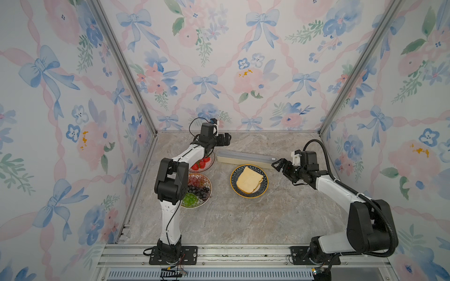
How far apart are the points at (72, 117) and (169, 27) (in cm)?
54.9
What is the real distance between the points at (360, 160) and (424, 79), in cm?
42.4
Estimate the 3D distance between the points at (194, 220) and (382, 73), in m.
1.109
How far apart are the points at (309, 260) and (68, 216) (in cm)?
93.0
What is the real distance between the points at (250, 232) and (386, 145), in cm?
72.1
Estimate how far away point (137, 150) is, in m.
1.077
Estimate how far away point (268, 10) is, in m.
0.746
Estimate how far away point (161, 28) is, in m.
0.790
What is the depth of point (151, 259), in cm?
74.7
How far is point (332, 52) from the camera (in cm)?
86.9
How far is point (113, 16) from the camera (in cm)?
74.8
